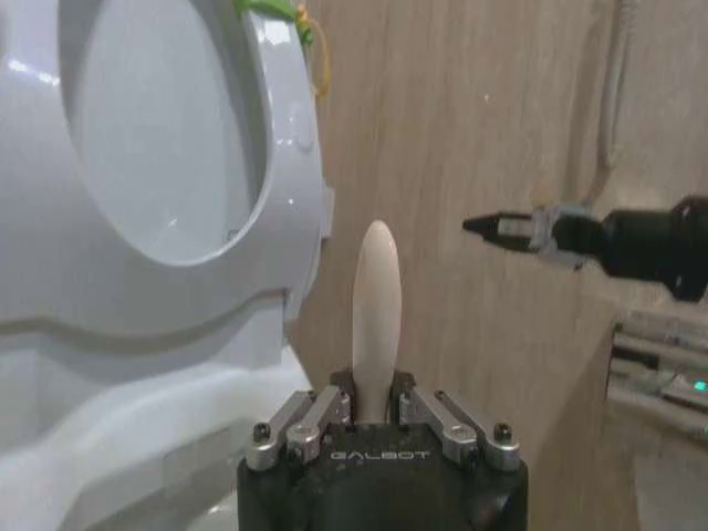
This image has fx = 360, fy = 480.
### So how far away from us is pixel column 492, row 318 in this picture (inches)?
27.0 inches

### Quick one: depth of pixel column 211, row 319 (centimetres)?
43.0 centimetres

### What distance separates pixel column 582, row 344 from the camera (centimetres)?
60.5 centimetres

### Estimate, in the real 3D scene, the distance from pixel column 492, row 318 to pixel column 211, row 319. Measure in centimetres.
50.3 centimetres

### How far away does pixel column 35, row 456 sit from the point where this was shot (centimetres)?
30.4 centimetres

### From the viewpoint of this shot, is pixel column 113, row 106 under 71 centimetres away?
yes

